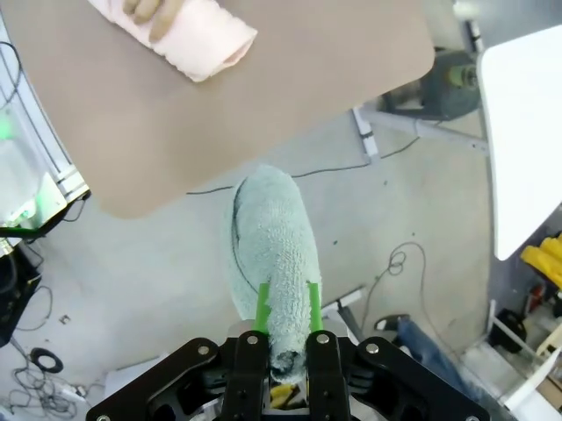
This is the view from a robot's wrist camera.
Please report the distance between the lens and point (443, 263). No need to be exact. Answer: Point (443, 263) lies at roughly 2.0 m from the camera.
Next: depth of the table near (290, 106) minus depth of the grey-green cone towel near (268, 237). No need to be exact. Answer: Behind the grey-green cone towel near (268, 237), at a greater camera distance, sits the table near (290, 106), by 0.3 m.
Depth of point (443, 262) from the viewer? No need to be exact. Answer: The depth of point (443, 262) is 2.0 m.
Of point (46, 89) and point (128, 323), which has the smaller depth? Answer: Point (46, 89) and point (128, 323) differ in depth, and the closer of them is point (46, 89).
